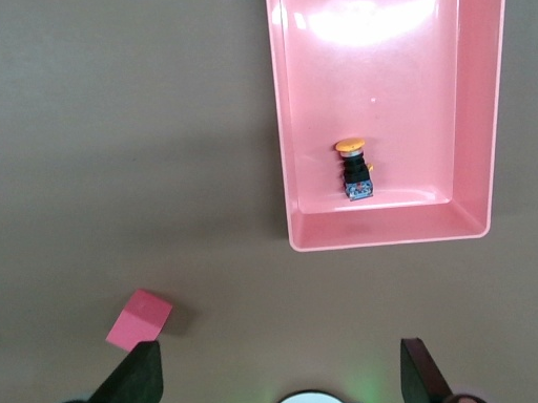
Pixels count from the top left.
how wide the pink cube at (x=141, y=321) is? 6.0 cm
Say how far the pink tray at (x=386, y=33) is from the pink cube at (x=141, y=321). My estimate is 50.7 cm.
Checking: how far is the pink tray at (x=386, y=33) from my camera right now? It's roughly 50.3 cm from the lens.
